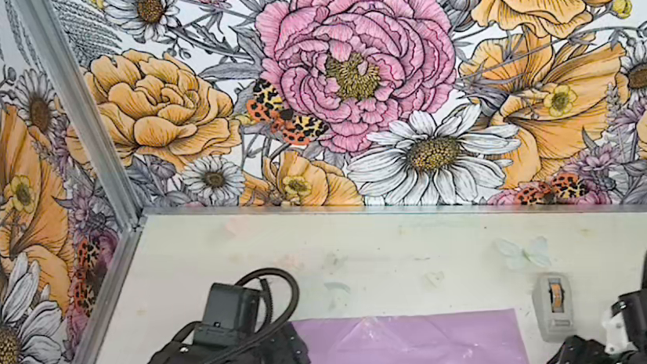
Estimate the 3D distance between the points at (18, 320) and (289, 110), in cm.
56.5
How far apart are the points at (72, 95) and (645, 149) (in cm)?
107.4
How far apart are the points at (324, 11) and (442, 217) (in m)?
0.48
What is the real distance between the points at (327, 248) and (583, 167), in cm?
54.7
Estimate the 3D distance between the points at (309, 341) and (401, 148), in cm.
42.0
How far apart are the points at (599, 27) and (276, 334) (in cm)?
72.8
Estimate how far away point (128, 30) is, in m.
0.99
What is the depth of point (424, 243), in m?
1.21
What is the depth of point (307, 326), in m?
1.05
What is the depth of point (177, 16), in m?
0.97
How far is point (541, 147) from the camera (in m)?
1.17
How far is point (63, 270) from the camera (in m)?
1.04
